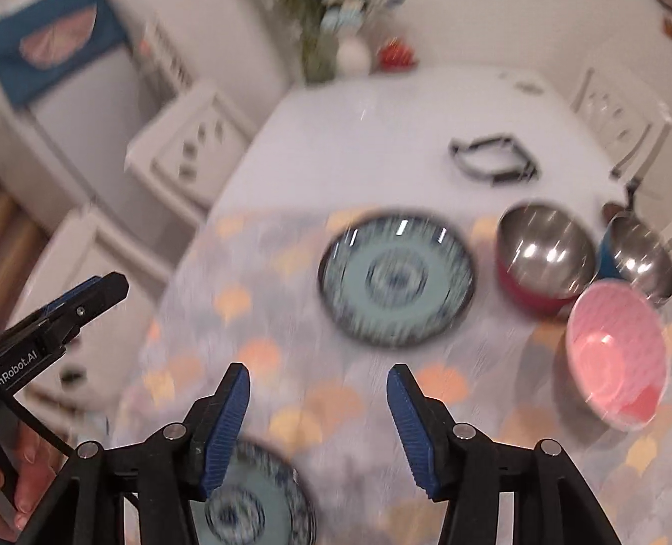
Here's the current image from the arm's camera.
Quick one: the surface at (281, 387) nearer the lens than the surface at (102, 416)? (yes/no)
yes
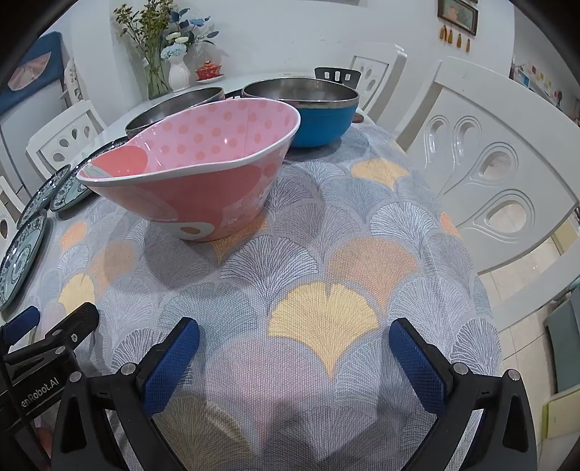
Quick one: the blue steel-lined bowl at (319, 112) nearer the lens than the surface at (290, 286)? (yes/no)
no
